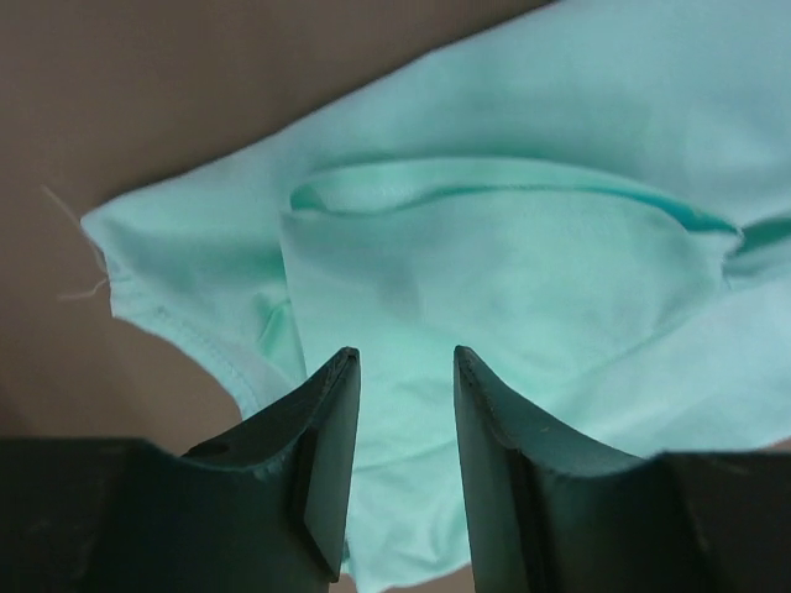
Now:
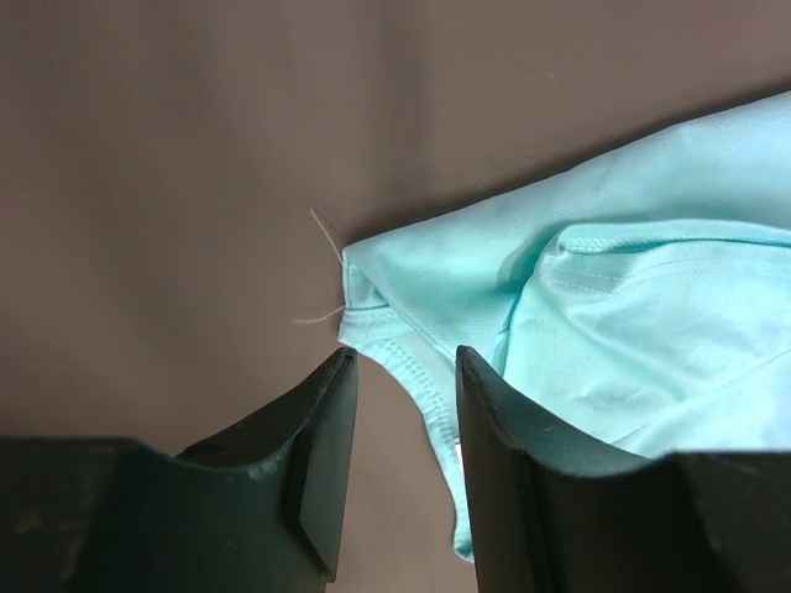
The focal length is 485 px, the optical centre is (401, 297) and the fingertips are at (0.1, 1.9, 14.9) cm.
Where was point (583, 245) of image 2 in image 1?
[336, 196]
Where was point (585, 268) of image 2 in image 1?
[344, 223]
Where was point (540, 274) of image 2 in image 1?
[295, 233]
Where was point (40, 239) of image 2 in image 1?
out of view
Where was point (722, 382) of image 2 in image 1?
[579, 371]
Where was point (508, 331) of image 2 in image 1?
[289, 303]
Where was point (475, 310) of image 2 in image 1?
[227, 280]
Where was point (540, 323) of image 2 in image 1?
[320, 291]
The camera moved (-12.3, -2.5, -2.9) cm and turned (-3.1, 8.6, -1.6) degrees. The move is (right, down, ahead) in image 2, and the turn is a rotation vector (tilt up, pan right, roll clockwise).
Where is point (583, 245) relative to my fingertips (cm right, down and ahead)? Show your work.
Match in image 1: (336, 196)
Lens distortion: small
With the camera's turn undone = (336, 196) rotated by (3.1, -8.6, 1.6) degrees = (262, 162)
Parallax in x = 262 - 583 = -321 px
Pixels from centre = 262 - 401 = -139 px
Depth = (focal length * move right - pixels from centre * move ahead) / parallax = (485 * (-12.3) - (-139) * (-2.9)) / (-321) = (-5965.5 - 403.1) / (-321) = -6368.6 / (-321) = 19.8 cm
Right of the camera = (x - centre x) * depth / focal length = (583 - 401) * 19.8 / 485 = 7.4 cm
Down from the camera = (y - centre y) * depth / focal length = (245 - 297) * 19.8 / 485 = -2.1 cm
From the fingertips = (right, down, depth) - fingertips = (7.4, -2.1, 19.8) - (0.1, 1.9, 14.9) = (7.3, -4.0, 4.9) cm
Between the fingers? no
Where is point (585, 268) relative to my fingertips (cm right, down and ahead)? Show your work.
Match in image 1: (344, 223)
Lens distortion: small
With the camera's turn undone = (344, 223) rotated by (3.1, -8.6, 1.6) degrees = (270, 191)
Parallax in x = 270 - 585 = -315 px
Pixels from centre = 270 - 401 = -131 px
Depth = (focal length * move right - pixels from centre * move ahead) / parallax = (485 * (-12.3) - (-131) * (-2.9)) / (-315) = (-5965.5 - 379.9) / (-315) = -6345.4 / (-315) = 20.1 cm
Right of the camera = (x - centre x) * depth / focal length = (585 - 401) * 20.1 / 485 = 7.6 cm
Down from the camera = (y - centre y) * depth / focal length = (268 - 297) * 20.1 / 485 = -1.2 cm
From the fingertips = (right, down, depth) - fingertips = (7.6, -1.2, 20.1) - (0.1, 1.9, 14.9) = (7.5, -3.1, 5.2) cm
Between the fingers? no
